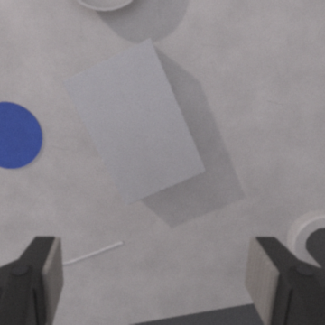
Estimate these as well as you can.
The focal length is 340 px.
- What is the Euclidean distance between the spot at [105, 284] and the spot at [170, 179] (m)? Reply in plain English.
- Approximately 0.235 m.
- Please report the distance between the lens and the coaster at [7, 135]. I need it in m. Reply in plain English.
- That's 0.457 m.
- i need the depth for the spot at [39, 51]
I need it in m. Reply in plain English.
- 0.433 m.
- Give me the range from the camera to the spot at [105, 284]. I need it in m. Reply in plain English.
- About 0.550 m from the camera.
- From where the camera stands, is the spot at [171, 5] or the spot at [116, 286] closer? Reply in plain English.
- The spot at [171, 5] is in front.
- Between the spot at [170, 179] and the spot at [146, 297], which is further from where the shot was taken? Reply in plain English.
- Probably the spot at [146, 297].
